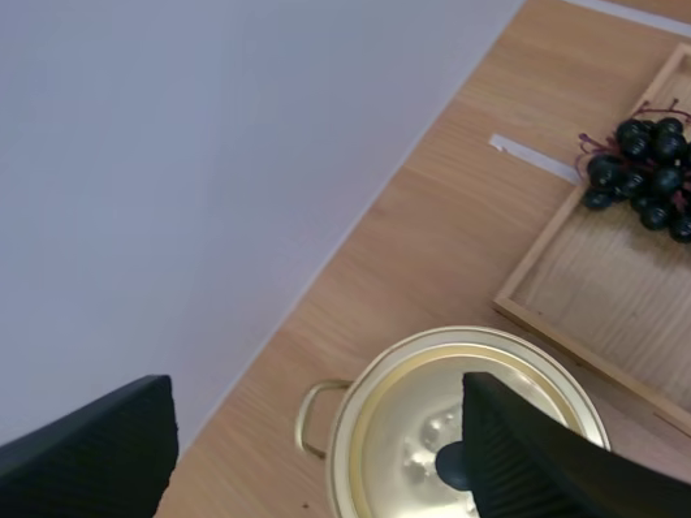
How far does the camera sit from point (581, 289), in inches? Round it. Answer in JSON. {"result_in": 15}
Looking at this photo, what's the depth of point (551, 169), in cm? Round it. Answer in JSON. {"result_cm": 42}
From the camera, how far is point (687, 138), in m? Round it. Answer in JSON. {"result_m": 0.38}
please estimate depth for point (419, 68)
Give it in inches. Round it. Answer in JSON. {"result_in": 16}
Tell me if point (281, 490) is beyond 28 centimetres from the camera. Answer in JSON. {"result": true}
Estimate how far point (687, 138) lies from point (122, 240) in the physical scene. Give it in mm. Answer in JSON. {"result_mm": 408}
